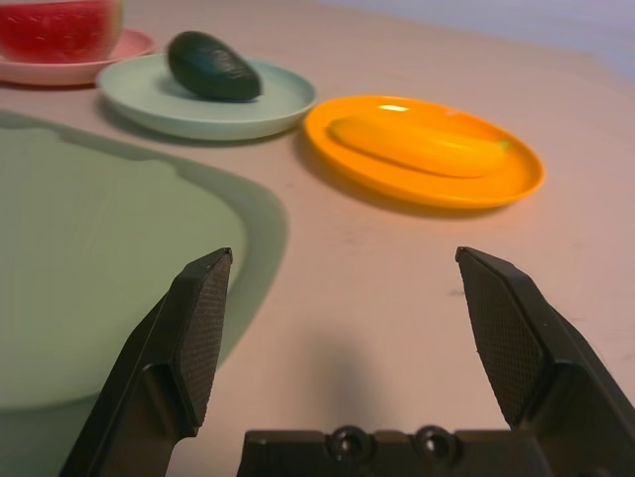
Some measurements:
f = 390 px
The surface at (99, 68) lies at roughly 36.3cm from the camera.
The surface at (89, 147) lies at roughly 30.0cm from the camera.
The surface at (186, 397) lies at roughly 8.5cm from the camera.
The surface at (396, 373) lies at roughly 18.4cm from the camera.
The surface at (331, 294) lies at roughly 21.9cm from the camera.
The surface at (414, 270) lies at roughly 24.4cm from the camera.
